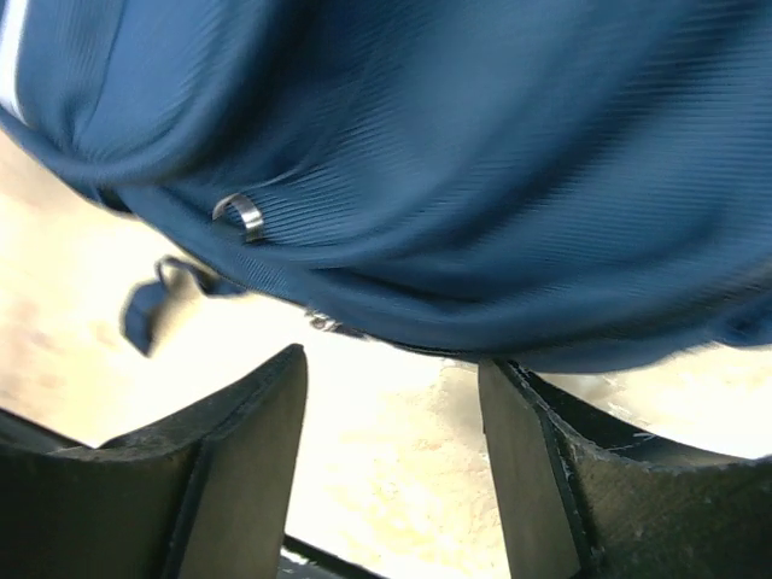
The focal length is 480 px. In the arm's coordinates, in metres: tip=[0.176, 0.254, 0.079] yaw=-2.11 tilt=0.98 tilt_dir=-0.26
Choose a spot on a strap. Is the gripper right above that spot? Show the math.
Strap: pixel (142, 308)
Where the gripper would land: (450, 344)
Error right in the image: about -0.177 m
Error up in the image: about 0.018 m
Image right, in the arm's axes = (cos(yaw), sin(yaw)) = (cos(-2.11), sin(-2.11)) = (-0.513, -0.858)
Image up, in the arm's axes = (-sin(yaw), cos(yaw)) = (0.858, -0.513)
Move = error right * image right + error up * image up = -0.177 * (-0.513, -0.858) + 0.018 * (0.858, -0.513) = (0.106, 0.143) m
New position = tip + move = (0.176, 0.254) + (0.106, 0.143) = (0.282, 0.397) m
Length of the move = sqrt(0.106^2 + 0.143^2) = 0.178 m
Lined up (within 0.02 m)? 0.178 >= 0.02, so no
